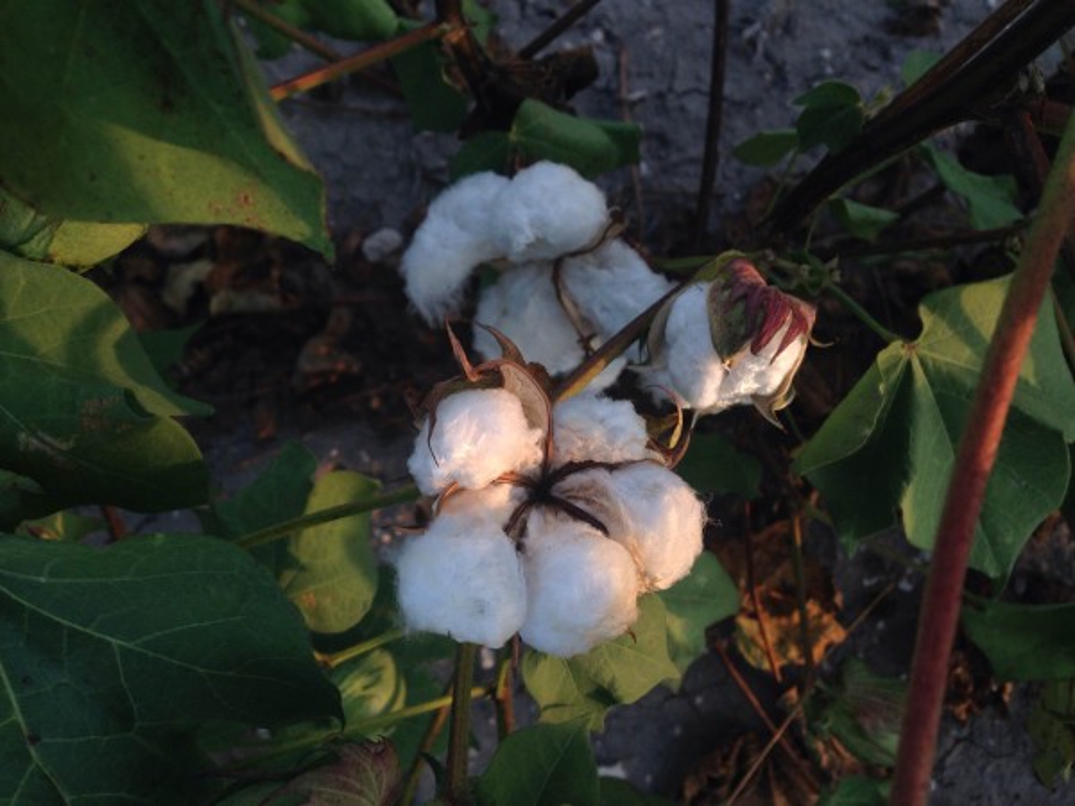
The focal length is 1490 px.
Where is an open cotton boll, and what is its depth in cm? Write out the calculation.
Position in the image: (450, 246)
Opposite edges: (420, 312), (484, 172)
Size in pixels = √((484 - 420)² + (312 - 172)²) = 154 px
True size ≈ 5.2 cm
Distance = focal length · true size / size in pixels = 1490 · 5.2 / 154 = 50.3 cm
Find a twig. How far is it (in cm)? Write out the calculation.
Position in the image: (359, 61)
Opposite edges: (273, 95), (447, 27)
Size in pixels = √((447 - 273)² + (95 - 27)²) = 187 px
True size ≈ 6.1 cm
Distance = focal length · true size / size in pixels = 1490 · 6.1 / 187 = 48.6 cm
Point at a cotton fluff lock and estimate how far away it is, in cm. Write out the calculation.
Position in the image: (576, 588)
Opposite edges: (567, 520), (584, 651)
Size in pixels = √((584 - 567)² + (651 - 520)²) = 132 px
True size ≈ 3.5 cm
Distance = focal length · true size / size in pixels = 1490 · 3.5 / 132 = 39.5 cm
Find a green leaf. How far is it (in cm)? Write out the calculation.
Position in the image: (602, 672)
Opposite edges: (538, 703), (667, 642)
Size in pixels = √((667 - 538)² + (703 - 642)²) = 143 px
True size ≈ 4.3 cm
Distance = focal length · true size / size in pixels = 1490 · 4.3 / 143 = 44.8 cm
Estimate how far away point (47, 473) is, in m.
0.426
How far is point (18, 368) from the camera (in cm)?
41.9
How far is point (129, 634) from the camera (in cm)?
39.8
